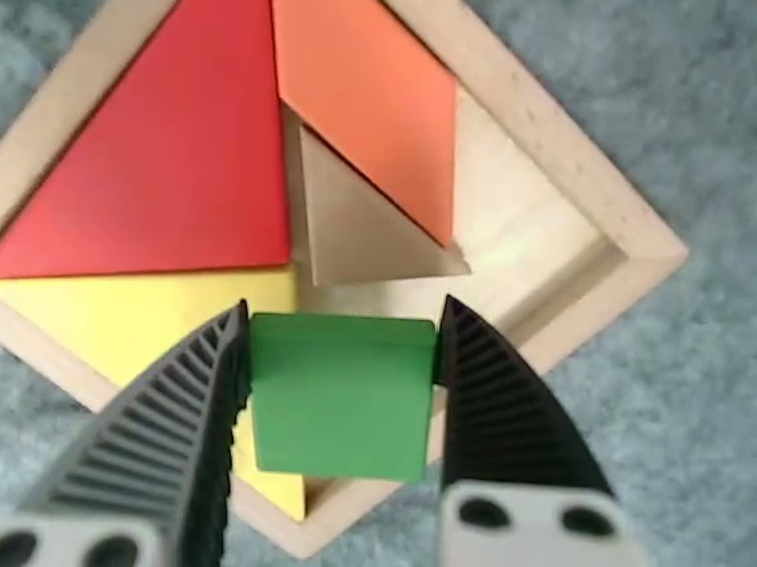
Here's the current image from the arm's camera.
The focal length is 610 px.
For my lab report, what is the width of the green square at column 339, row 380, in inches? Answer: 1.3
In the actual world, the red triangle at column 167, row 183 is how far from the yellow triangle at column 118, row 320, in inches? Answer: 1.3
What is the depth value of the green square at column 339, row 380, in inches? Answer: 4.4
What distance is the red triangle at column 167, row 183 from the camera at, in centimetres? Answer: 11.3
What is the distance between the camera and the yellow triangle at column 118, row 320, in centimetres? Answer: 12.6
